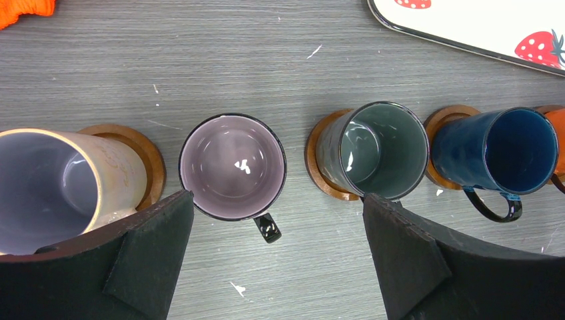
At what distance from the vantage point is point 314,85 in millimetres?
343

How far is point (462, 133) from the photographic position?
12.32 inches

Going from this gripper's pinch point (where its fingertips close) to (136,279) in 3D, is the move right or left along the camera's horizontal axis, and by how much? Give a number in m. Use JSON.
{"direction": "left", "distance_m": 0.044}

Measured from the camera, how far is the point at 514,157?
32.9 centimetres

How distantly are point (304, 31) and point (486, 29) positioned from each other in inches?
9.79

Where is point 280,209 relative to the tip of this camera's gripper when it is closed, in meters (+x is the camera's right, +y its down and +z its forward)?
(0.000, 0.038, 0.189)

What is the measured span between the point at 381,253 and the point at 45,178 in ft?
0.98

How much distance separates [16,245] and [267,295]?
23.9 cm

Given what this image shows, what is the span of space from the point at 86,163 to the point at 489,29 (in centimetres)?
51.6

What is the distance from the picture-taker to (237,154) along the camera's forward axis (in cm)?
32.2

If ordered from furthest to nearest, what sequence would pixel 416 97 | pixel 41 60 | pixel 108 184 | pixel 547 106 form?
pixel 547 106 → pixel 416 97 → pixel 41 60 → pixel 108 184

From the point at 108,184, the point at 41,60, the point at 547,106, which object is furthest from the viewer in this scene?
the point at 547,106

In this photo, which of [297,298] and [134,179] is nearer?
[134,179]

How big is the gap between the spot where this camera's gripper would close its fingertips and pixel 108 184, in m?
0.13

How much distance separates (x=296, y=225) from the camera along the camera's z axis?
342mm

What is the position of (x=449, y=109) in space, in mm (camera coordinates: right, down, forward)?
(213, -67, 365)

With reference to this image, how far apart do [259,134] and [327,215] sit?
0.417 ft

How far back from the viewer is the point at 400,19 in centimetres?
35.5

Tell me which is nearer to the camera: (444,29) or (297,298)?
(297,298)

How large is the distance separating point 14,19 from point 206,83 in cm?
18.8

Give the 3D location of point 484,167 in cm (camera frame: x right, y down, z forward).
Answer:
(20.2, 0.6, 28.4)

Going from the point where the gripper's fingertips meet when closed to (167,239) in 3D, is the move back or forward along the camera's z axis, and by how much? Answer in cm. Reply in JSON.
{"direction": "back", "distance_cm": 3.5}

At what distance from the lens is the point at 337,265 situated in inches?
13.84

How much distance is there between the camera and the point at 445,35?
367 mm

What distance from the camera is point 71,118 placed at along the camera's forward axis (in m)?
0.30

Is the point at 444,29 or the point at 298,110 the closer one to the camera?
the point at 298,110

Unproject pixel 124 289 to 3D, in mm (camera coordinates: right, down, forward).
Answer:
(-47, 38, 84)
